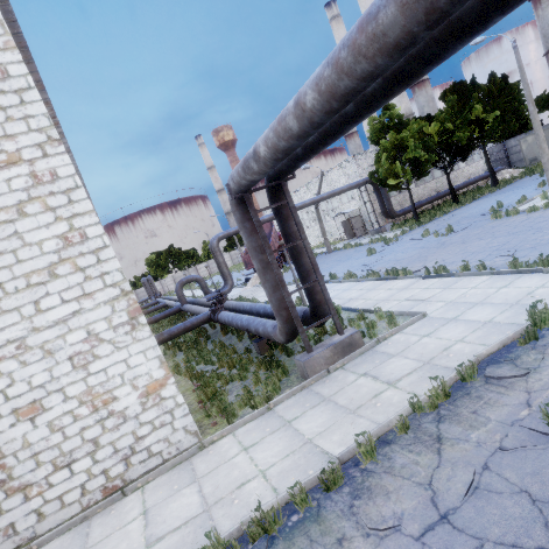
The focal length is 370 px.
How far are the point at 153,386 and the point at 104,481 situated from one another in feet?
6.84

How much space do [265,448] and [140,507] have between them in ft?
8.08

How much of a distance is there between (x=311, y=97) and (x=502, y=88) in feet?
118

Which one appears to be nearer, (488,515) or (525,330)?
(488,515)

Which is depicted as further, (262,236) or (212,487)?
(262,236)

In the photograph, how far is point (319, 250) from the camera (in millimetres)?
44144

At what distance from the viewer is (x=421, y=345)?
8.53m

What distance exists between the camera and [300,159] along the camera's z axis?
7.77m

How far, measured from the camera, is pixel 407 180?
31.2 m

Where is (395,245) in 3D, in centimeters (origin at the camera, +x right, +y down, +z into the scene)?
(821, -192, 2474)

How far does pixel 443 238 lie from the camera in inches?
803

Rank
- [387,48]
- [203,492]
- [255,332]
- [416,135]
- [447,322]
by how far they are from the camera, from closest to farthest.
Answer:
[387,48] → [203,492] → [447,322] → [255,332] → [416,135]

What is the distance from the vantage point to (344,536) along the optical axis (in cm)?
434

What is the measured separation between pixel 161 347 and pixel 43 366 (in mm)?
15113

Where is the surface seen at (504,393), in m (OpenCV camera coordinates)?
(3.66, 1.90, 5.68)

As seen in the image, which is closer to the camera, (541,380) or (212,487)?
(541,380)

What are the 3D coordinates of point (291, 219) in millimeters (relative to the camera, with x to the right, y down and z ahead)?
(479, -1383, 9591)

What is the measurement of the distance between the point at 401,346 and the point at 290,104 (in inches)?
244

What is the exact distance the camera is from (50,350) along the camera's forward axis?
24.6ft

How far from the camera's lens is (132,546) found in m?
5.81

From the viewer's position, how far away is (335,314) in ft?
31.3

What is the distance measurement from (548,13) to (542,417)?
325ft

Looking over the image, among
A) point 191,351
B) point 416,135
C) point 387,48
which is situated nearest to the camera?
point 387,48
